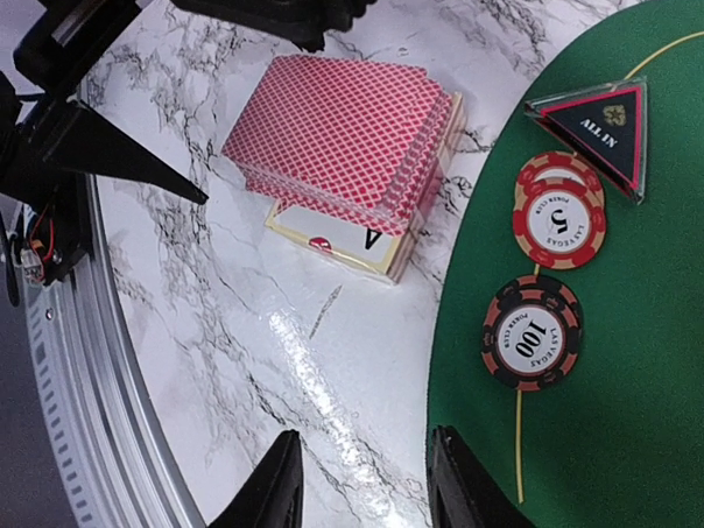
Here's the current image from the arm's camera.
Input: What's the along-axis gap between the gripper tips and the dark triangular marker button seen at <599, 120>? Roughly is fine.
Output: around 11 cm
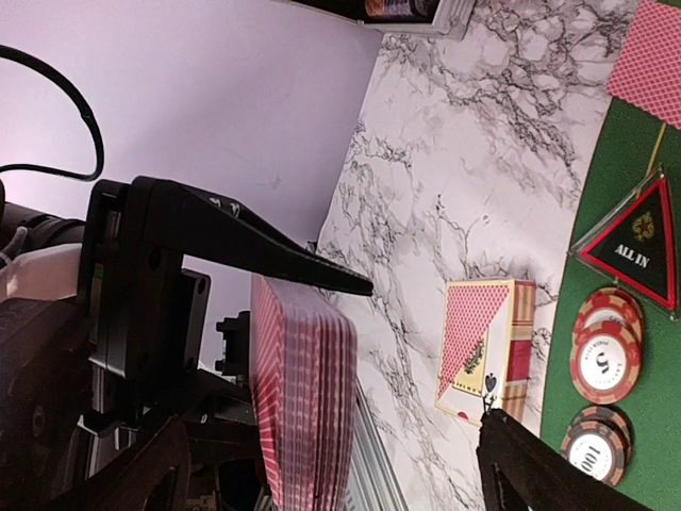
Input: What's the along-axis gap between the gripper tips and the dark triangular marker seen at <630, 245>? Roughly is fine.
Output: around 6 cm
